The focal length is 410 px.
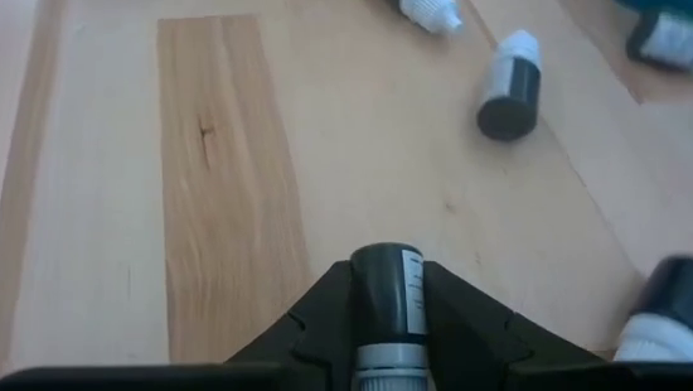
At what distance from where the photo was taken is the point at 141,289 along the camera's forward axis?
103 millimetres

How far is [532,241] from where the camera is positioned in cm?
12.0

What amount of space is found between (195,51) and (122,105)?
0.033m

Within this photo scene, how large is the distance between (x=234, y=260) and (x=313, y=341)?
5.1 centimetres

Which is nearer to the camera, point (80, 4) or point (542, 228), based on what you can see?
point (542, 228)

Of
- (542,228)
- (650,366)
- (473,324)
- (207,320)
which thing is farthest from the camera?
(542,228)

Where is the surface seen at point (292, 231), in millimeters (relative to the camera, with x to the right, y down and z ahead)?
(-15, 10, 115)

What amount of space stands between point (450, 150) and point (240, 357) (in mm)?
97

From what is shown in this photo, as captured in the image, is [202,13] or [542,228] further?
[202,13]

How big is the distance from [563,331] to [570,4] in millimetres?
151

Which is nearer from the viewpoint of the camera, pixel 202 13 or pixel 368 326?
pixel 368 326

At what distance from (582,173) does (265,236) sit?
10.5 centimetres

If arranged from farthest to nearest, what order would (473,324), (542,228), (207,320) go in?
(542,228)
(207,320)
(473,324)

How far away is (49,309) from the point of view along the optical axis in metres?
0.098

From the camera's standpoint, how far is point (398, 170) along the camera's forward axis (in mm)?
129

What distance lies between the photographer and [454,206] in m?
0.124

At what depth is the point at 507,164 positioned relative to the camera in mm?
134

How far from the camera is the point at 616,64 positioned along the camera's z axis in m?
0.166

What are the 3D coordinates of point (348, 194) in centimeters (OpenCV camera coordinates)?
(0.1, 0.0, 12.3)

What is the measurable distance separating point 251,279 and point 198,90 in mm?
71

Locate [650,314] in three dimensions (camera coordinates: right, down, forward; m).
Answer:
(0.075, 0.029, 0.099)

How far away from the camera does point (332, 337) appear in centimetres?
6.6

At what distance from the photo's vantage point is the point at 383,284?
0.091 metres
